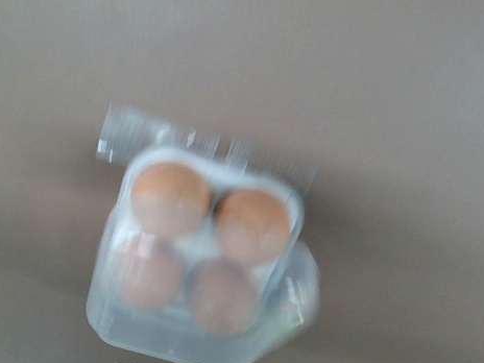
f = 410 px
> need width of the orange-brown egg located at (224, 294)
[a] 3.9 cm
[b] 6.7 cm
a
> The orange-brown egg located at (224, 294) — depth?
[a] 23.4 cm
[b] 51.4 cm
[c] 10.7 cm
a
